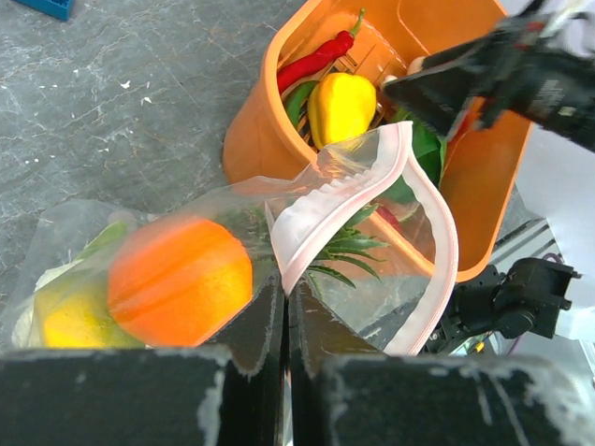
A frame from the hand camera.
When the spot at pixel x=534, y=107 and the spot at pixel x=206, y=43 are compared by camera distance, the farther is the spot at pixel x=206, y=43.
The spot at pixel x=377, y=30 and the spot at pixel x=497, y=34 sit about 33.7 centimeters from each other.
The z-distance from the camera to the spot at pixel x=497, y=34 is 28.5 centimeters.
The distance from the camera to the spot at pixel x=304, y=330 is 8.8 centimeters.
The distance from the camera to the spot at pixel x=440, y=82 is 33.5 centimeters.
